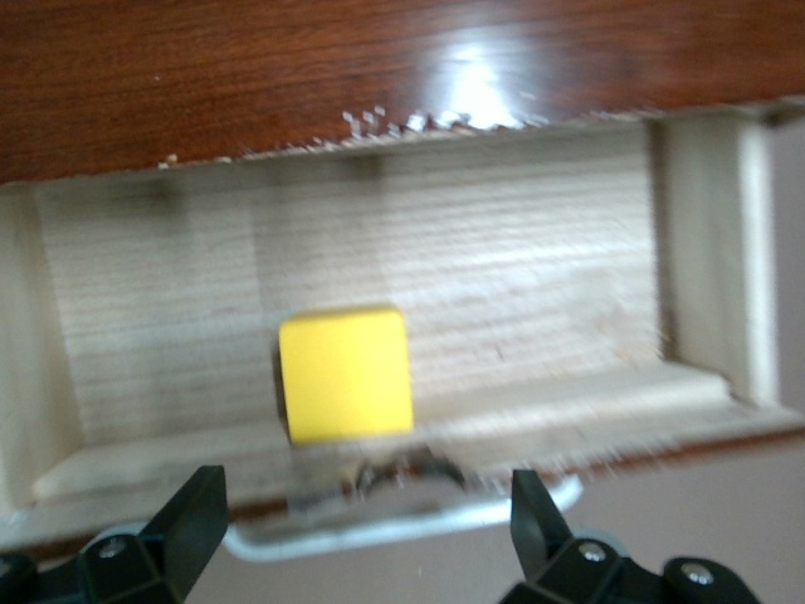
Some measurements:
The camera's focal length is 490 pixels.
**Question:** If a printer prints this photo starting from its bottom edge, which of the block at (346, 374) or the handle at (415, 529) gets printed first? Answer in JSON.
**Answer:** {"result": "the handle"}

**Question:** In a NumPy image array indexed as img[row, col] with row 0 at the top, is the row index of the handle at (415, 529) smaller than that of the block at (346, 374)? Answer in JSON.
**Answer:** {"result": "no"}

